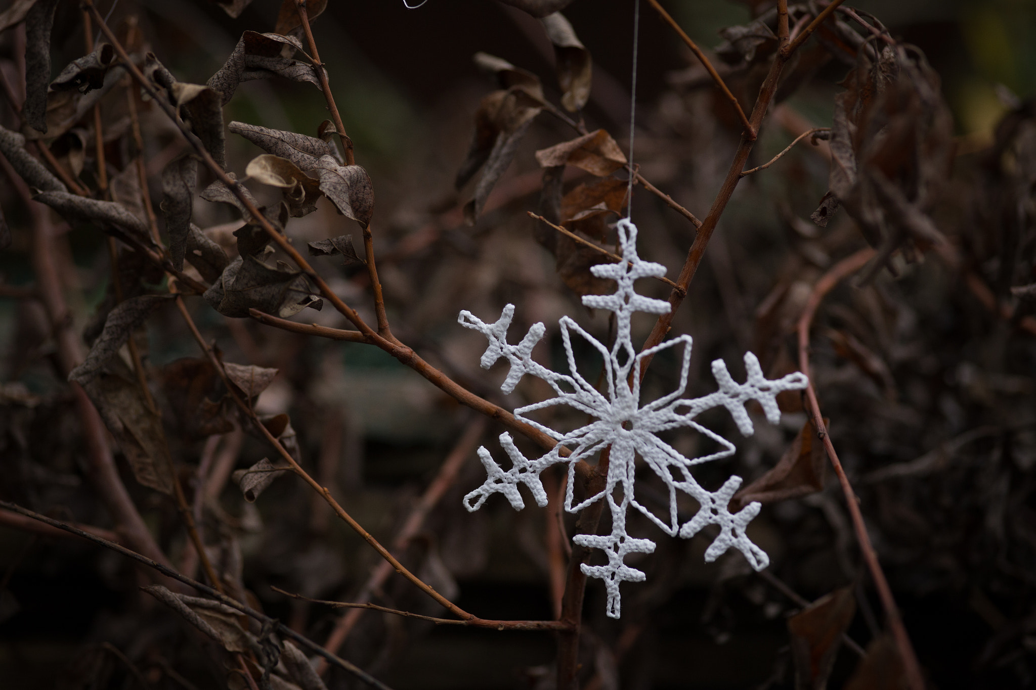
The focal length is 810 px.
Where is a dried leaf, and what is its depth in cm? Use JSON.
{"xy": [499, 127], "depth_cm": 27.3}
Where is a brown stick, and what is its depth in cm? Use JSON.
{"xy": [429, 617], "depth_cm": 23.1}
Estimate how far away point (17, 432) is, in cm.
31.5
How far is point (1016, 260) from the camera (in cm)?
32.1
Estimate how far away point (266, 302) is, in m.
0.217
